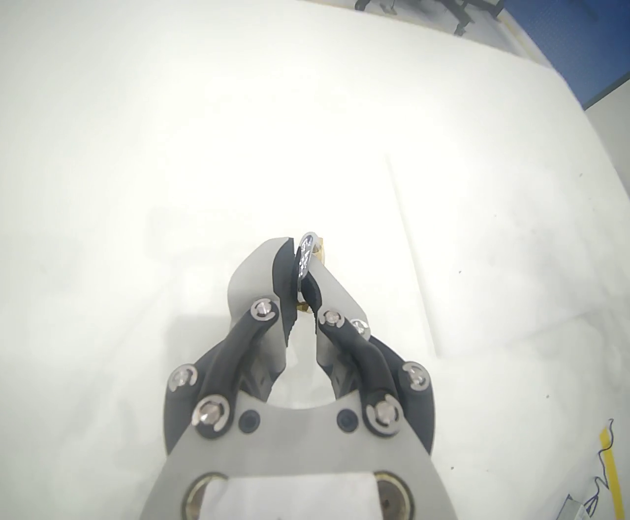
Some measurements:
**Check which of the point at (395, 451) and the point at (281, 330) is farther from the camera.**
The point at (281, 330).

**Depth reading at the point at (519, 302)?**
230 mm.

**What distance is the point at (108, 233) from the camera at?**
156 mm.

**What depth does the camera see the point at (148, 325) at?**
149 mm.

